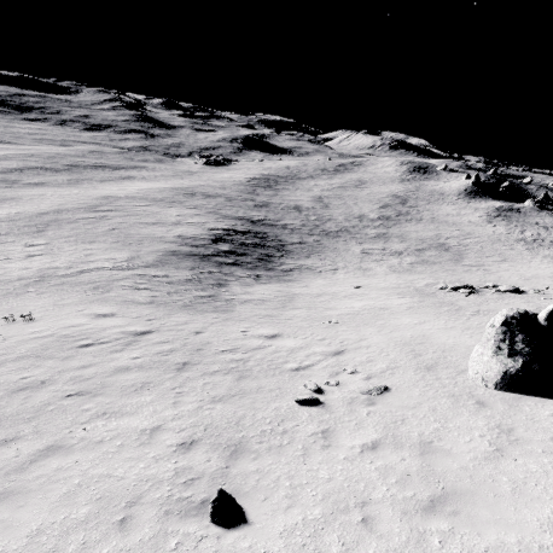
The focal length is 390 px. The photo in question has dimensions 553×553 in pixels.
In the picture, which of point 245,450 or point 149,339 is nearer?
point 245,450

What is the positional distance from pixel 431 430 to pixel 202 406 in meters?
5.91

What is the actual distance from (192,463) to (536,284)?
34.3m

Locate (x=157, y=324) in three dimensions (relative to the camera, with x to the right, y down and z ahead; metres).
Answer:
(-5.36, 2.21, 17.11)

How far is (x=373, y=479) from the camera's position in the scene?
7357 mm

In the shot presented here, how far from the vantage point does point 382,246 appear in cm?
5358

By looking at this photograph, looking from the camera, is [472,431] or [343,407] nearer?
[472,431]

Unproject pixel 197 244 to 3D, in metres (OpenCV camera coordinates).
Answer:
(-7.28, -2.76, 35.73)

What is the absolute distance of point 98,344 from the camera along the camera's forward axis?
14.3 metres

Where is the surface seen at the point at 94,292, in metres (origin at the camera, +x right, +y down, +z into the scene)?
(-10.05, 0.98, 21.12)

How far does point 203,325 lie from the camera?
17.6 m

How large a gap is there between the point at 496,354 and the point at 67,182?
78.9 meters

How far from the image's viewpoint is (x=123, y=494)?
6.90 m

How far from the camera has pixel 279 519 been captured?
248 inches

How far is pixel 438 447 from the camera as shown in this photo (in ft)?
27.6

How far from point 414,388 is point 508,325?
3.19 m

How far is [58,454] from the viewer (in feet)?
26.2

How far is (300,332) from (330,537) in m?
12.0

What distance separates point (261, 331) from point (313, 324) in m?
3.13

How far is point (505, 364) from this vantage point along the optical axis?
1109 centimetres

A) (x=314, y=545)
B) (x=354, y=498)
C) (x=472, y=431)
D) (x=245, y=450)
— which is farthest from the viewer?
(x=472, y=431)

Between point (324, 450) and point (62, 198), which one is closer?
point (324, 450)

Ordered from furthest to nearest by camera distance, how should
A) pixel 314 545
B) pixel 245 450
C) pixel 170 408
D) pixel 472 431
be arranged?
pixel 170 408, pixel 472 431, pixel 245 450, pixel 314 545
